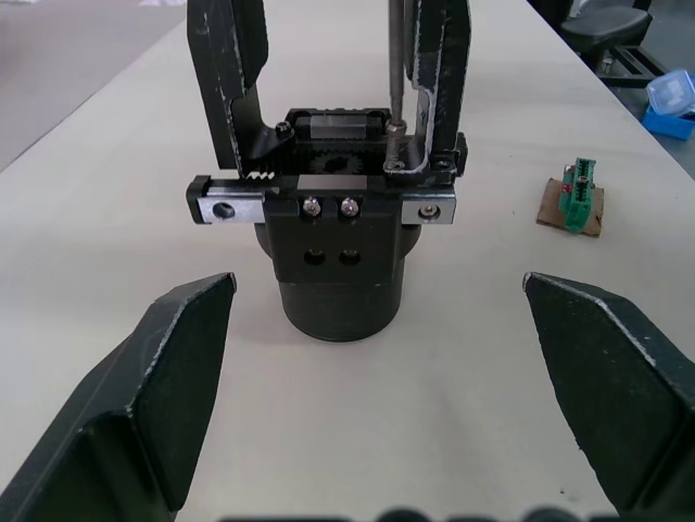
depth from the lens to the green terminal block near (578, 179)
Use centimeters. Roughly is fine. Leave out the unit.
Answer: 20
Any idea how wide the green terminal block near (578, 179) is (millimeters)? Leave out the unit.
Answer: 15
